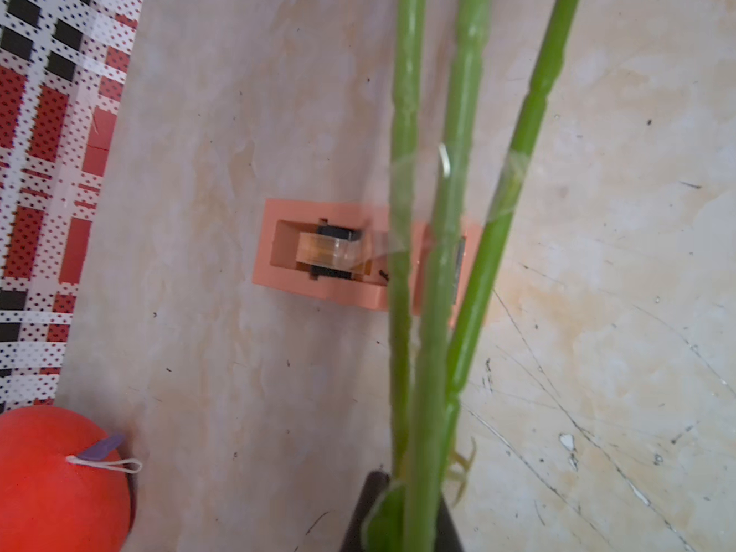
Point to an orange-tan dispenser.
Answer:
[298, 249]

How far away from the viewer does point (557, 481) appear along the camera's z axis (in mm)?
167

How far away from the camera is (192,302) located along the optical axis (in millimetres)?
313

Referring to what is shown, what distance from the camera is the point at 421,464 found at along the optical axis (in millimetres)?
73

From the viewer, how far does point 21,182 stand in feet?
1.297

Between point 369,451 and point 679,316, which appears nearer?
point 679,316

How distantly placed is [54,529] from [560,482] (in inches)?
12.50

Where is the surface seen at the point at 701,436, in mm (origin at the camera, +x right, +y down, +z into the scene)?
(137, 62, 141)

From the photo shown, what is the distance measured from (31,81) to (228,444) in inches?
14.83

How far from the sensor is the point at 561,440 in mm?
168

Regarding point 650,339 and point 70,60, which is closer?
point 650,339

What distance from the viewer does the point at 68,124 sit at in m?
0.416

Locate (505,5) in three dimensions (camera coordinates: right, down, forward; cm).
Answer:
(7.7, -14.1, 20.3)

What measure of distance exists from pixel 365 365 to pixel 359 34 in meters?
0.204

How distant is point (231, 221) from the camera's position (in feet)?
0.983

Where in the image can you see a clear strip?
[510, 181]

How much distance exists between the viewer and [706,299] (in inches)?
5.70

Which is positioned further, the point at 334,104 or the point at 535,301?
the point at 334,104

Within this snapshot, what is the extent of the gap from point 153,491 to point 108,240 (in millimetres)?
221
